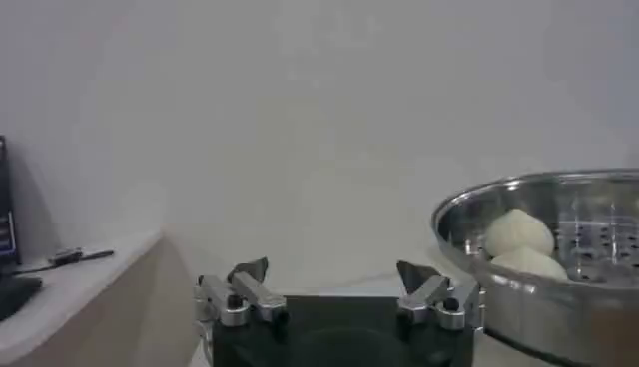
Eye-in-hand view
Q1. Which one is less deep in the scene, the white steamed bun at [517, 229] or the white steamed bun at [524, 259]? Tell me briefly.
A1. That's the white steamed bun at [524, 259].

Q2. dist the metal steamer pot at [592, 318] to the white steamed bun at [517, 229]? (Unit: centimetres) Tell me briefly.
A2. ~18.2 centimetres

